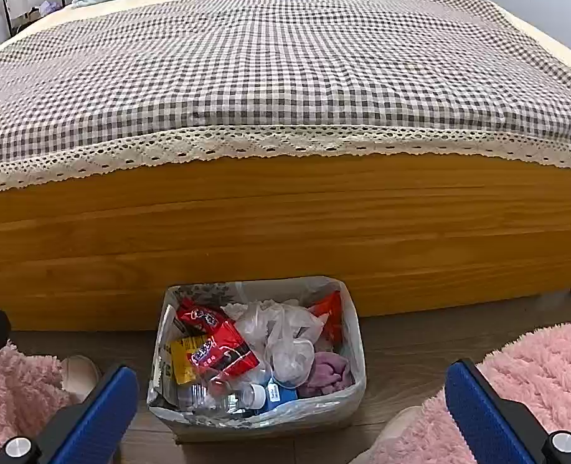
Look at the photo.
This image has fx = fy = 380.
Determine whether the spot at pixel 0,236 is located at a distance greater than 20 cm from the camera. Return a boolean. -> true
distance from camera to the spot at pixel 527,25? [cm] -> 76.0 cm
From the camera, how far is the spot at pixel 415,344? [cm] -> 66.7 cm
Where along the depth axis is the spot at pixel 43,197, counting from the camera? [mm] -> 414 mm
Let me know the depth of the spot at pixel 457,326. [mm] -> 690 mm
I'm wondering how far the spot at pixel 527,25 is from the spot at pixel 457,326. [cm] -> 80.5 cm
